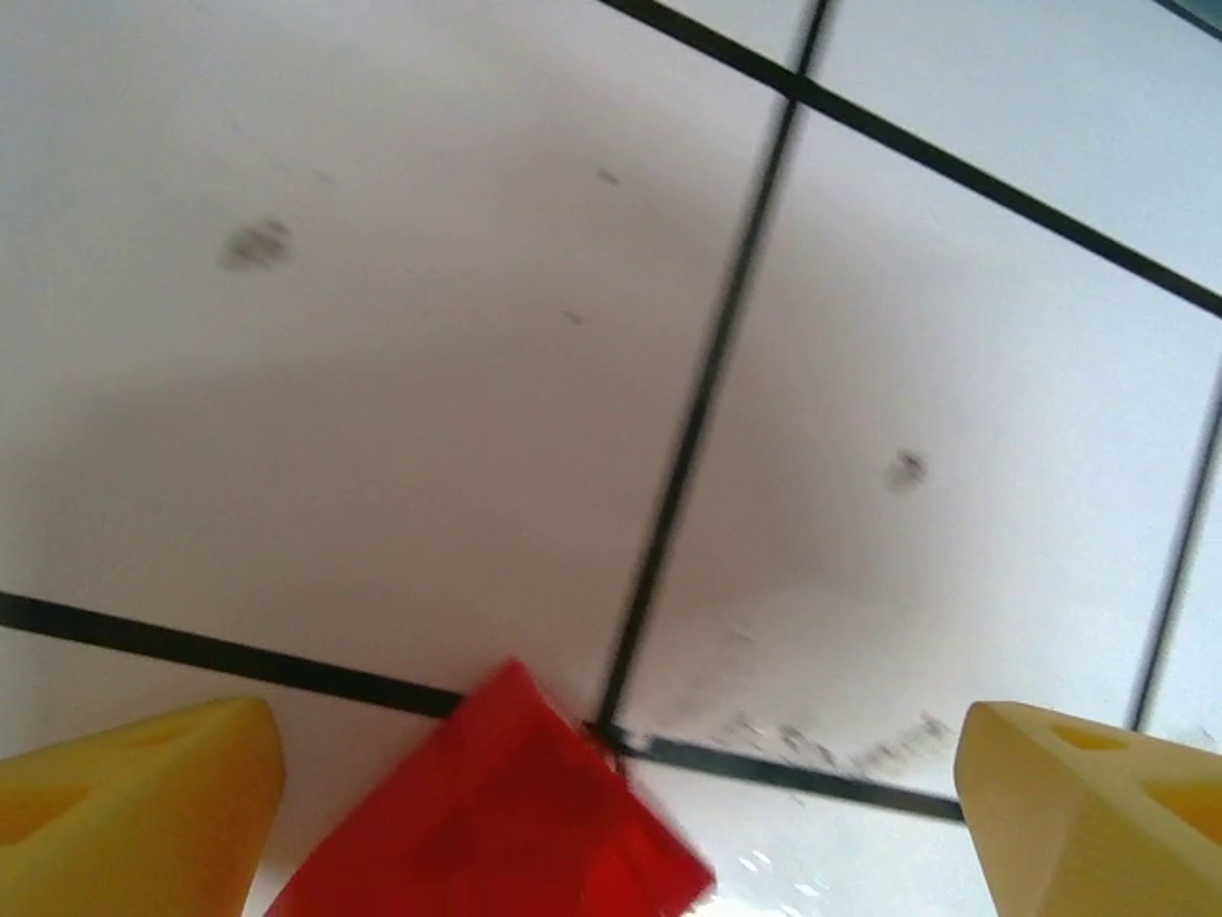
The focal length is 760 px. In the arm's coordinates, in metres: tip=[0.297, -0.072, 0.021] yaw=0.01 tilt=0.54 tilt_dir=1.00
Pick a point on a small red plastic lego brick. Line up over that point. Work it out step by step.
Small red plastic lego brick: at (503, 820)
Spot straight below the gripper: (587, 703)
Offset right in the picture ≈ -0.015 m
Offset up in the picture ≈ -0.008 m
Picture right, in the arm's axes = (cos(yaw), sin(yaw)) = (cos(0.01), sin(0.01)) = (1.000, 0.010)
Picture up, in the arm's axes = (-sin(yaw), cos(yaw)) = (-0.010, 1.000)
Move = offset right * picture right + offset up * picture up = -0.015 * (1.000, 0.010) + (-0.008) * (-0.010, 1.000) = (-0.015, -0.008) m
New position = tip + move = (0.297, -0.072) + (-0.015, -0.008) = (0.282, -0.080) m
Length of the move = sqrt((-0.015)^2 + (-0.008)^2) = 0.017 m
Lined up before the move (within 0.02 m)? 0.017 < 0.02, so yes
